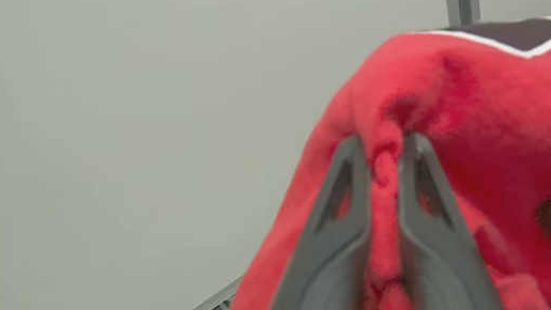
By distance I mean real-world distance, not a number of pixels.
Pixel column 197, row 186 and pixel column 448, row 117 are 23.2in apart.
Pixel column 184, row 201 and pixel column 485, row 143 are 23.5in apart.
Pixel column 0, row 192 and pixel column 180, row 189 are 6.9in apart.
